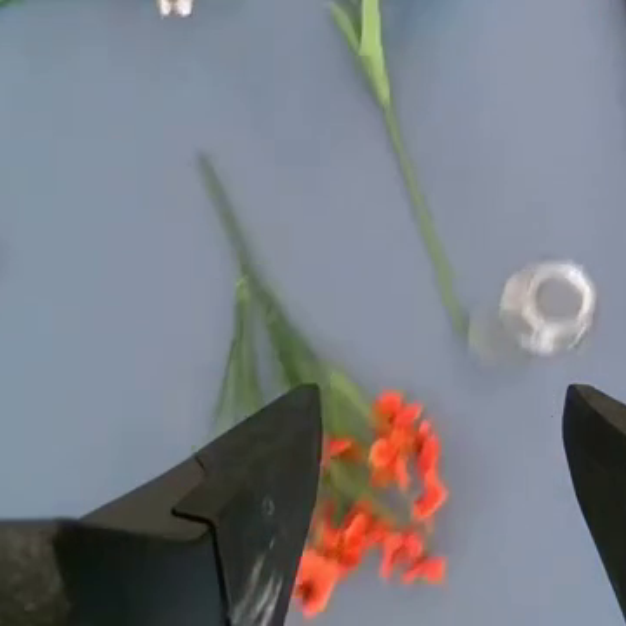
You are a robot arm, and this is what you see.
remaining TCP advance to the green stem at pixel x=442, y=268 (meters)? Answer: 0.302 m.
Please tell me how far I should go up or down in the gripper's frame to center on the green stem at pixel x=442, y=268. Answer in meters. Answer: Down by 0.057 m.
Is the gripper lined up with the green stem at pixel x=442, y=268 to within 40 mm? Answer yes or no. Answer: No.
